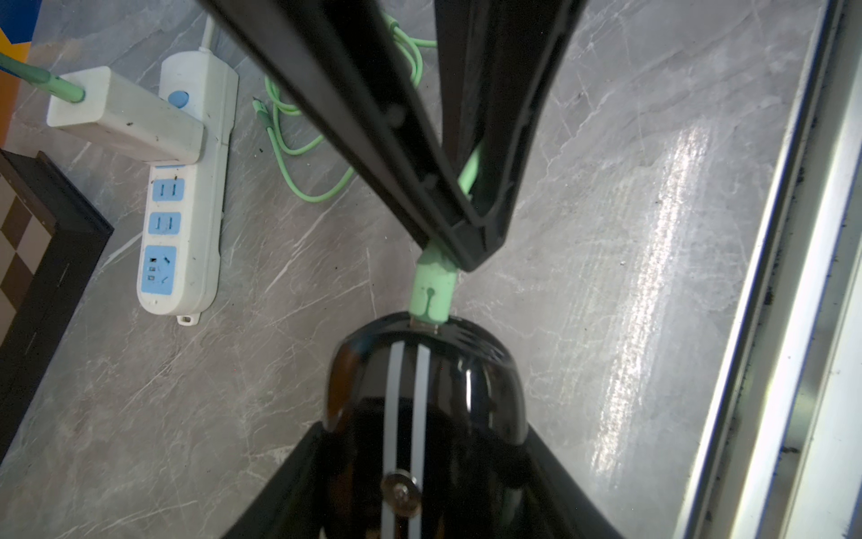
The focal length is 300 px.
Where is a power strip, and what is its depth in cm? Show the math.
Pixel: (178, 268)
Edge pixels: (174, 315), (202, 49)
Span in pixels = sqrt((202 - 174)^2 + (315 - 49)^2) = 267 px
Actual span ≈ 18.9 cm
Distance from the camera = focal length * actual span / span in pixels = 300 * 18.9 / 267 = 21.2 cm
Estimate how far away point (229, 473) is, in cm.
22.9
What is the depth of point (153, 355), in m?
0.261
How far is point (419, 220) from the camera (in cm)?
6.2
